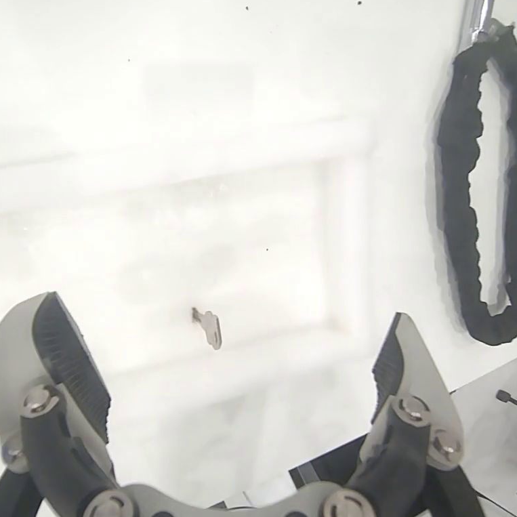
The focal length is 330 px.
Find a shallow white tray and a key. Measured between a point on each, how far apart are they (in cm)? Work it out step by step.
Shallow white tray: pixel (347, 196), depth ≈ 19.9 cm
Key: pixel (208, 326), depth ≈ 23.2 cm
Offset across the image ≈ 12.1 cm
Depth offset = 23.2 − 19.9 = 3.3 cm
Distance = √(offset across the image² + depth offset²) = √(12.1² + 3.3²) = 12.5 cm
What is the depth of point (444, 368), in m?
0.317
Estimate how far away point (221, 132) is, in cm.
21.1
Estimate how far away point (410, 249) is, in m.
0.269
